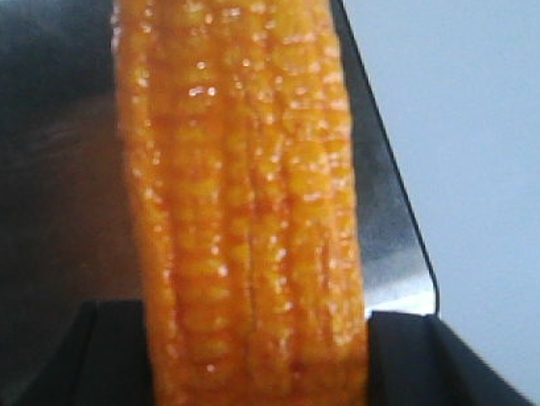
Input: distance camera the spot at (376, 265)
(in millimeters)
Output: about 209 mm
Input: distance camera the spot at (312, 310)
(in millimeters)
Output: about 95 mm
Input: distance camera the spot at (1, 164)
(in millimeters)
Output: about 170 mm
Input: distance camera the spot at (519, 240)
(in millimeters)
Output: about 279 mm
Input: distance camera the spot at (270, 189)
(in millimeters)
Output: about 93 mm
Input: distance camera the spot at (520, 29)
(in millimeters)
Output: about 295 mm
